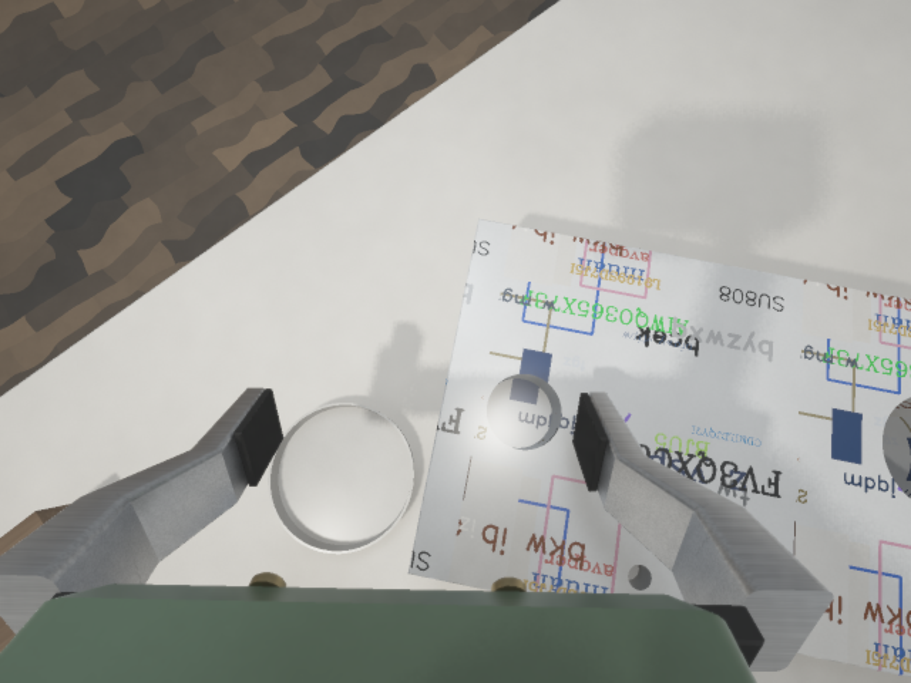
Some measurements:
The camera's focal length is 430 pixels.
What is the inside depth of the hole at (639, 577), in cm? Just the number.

0.9

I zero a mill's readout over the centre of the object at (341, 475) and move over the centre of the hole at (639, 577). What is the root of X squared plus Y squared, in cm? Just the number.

11.0

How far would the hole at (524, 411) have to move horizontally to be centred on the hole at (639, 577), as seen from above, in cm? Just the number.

6.1

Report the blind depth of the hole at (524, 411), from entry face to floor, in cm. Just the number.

1.4

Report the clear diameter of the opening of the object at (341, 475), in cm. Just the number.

6.4

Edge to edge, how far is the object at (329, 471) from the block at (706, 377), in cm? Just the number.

0.7

